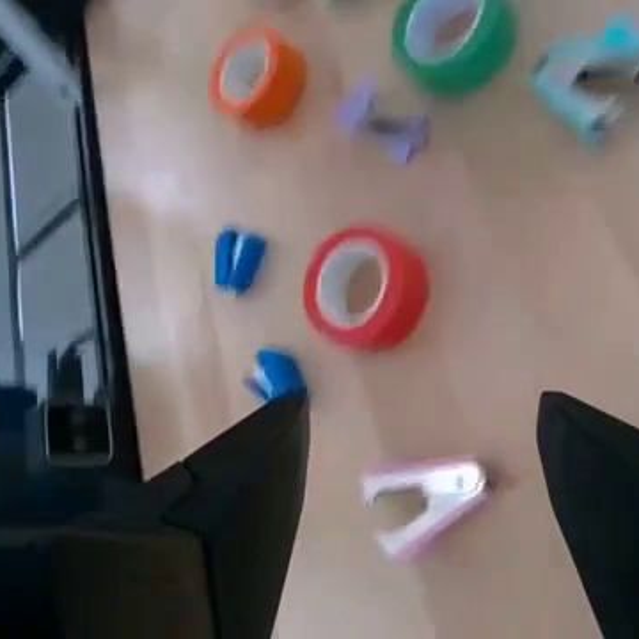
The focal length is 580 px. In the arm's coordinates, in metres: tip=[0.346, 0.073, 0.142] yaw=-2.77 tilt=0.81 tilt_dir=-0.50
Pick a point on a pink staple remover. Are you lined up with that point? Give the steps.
Pink staple remover: pixel (451, 481)
Going straight down, the gripper lands at: (617, 434)
Gap right in the image: about -0.068 m
Gap up in the image: about -0.020 m
Image right, in the arm's axes = (cos(yaw), sin(yaw)) = (cos(-2.77), sin(-2.77)) = (-0.932, -0.363)
Image up, in the arm's axes = (-sin(yaw), cos(yaw)) = (0.363, -0.932)
Move = gap right * image right + gap up * image up = -0.068 * (-0.932, -0.363) + (-0.020) * (0.363, -0.932) = (0.056, 0.043) m
New position = tip + move = (0.346, 0.073) + (0.056, 0.043) = (0.402, 0.116) m
Distance to move = sqrt(0.056^2 + 0.043^2) = 0.071 m
Lined up (within 0.02 m)? 0.071 >= 0.02, so no
